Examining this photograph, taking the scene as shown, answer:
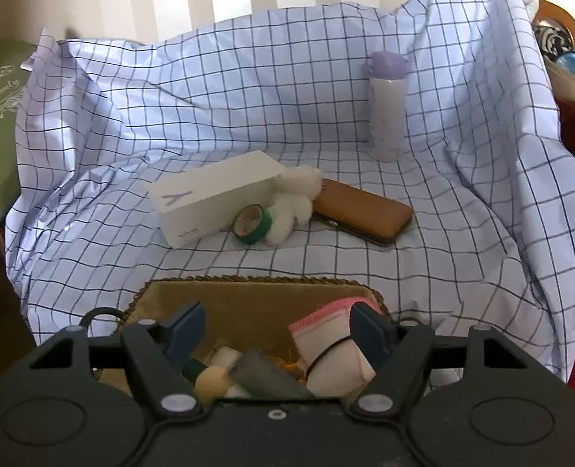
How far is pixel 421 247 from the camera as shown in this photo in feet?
1.163

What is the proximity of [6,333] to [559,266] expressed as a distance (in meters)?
1.700

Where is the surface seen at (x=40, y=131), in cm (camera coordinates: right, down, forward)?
(-41.4, -16.9, 43.2)

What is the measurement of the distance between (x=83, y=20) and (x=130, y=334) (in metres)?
0.790

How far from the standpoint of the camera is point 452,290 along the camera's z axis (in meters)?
0.320

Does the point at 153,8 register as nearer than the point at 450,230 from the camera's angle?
No

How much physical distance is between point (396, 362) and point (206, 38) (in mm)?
625

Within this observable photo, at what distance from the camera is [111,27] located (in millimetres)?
552

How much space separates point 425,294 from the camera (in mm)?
317

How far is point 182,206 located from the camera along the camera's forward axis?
1.244 feet

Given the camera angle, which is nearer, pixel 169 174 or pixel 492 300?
pixel 492 300

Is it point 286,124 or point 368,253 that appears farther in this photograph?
point 286,124

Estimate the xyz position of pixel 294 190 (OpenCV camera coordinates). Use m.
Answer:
(0.009, -0.051, 0.401)

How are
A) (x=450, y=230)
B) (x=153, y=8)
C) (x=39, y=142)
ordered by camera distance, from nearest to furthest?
(x=450, y=230) → (x=39, y=142) → (x=153, y=8)

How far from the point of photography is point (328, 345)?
0.763 feet

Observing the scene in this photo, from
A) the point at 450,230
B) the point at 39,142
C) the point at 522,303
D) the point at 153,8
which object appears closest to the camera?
the point at 522,303

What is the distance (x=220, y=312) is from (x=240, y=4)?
56.9 centimetres

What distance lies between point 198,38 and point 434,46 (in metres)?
0.427

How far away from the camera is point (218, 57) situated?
21.59 inches

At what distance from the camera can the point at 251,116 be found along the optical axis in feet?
1.990

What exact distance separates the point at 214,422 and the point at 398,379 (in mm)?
38

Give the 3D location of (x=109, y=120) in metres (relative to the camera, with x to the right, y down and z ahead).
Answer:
(-0.360, -0.228, 0.586)

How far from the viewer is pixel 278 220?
0.396 meters
